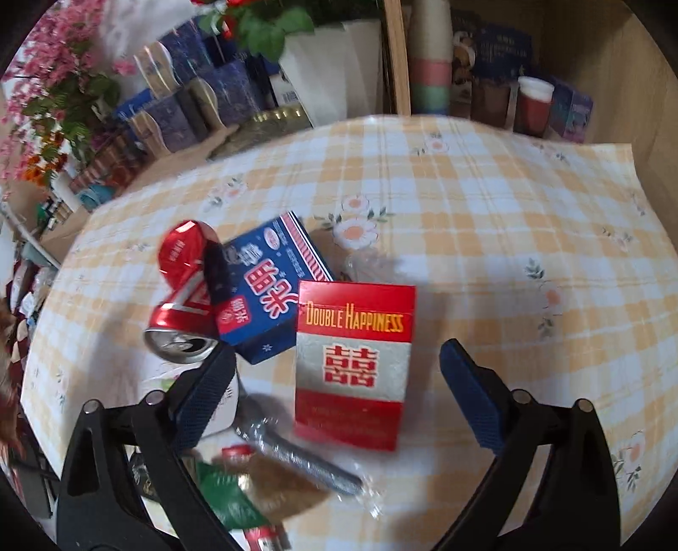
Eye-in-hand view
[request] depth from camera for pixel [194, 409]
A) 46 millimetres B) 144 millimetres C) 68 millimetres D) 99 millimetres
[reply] C
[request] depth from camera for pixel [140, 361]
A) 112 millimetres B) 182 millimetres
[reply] B
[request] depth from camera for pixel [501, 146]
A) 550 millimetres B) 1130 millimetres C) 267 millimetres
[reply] C
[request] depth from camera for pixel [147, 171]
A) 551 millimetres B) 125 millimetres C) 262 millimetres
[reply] A
